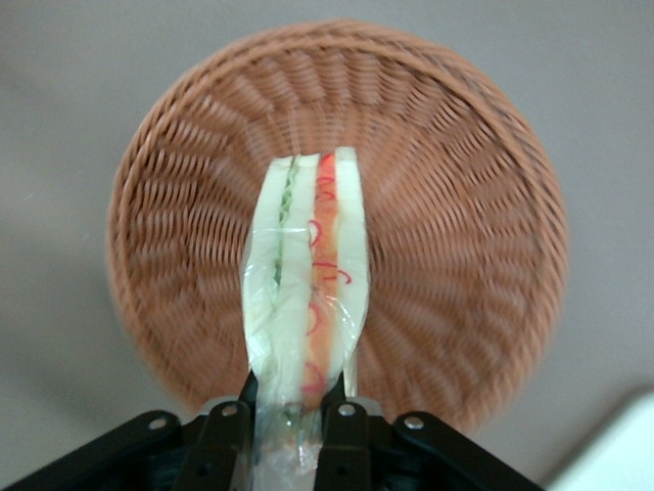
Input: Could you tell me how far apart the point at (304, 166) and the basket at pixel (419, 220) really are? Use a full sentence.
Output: The distance from the point at (304, 166) to the basket at pixel (419, 220) is 12.0cm.
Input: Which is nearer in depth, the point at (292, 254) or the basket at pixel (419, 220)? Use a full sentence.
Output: Between the point at (292, 254) and the basket at pixel (419, 220), the one that comes first in depth is the point at (292, 254).
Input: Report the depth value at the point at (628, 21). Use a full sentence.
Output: From the look of it, the point at (628, 21) is 25.9cm from the camera.
